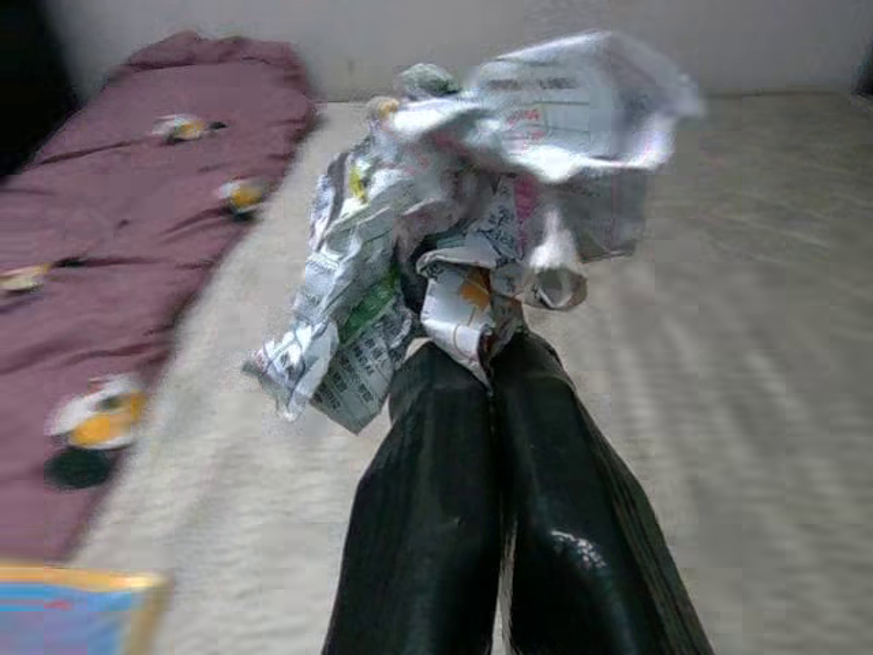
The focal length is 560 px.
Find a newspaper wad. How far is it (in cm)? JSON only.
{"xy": [495, 183], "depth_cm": 8.9}
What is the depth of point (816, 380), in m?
0.57
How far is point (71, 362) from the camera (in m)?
0.58
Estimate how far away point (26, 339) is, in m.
0.60
